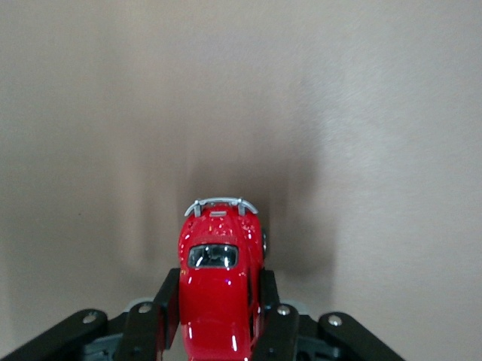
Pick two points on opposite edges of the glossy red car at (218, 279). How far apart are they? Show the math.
Real size: about 3.8 cm
Endpoints: (180, 279), (258, 279)
Size in the image = 258 - 180 = 78 px
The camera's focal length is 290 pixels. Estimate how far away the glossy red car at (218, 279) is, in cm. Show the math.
Depth = focal length * real size / size in the image = 290 * 3.8 / 78 = 14.1 cm
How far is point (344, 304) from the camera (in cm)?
16.7
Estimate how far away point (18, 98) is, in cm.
18.0
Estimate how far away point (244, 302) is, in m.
0.133
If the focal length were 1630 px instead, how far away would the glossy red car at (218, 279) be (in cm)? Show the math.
Depth = focal length * real size / size in the image = 1630 * 3.8 / 78 = 79.4 cm
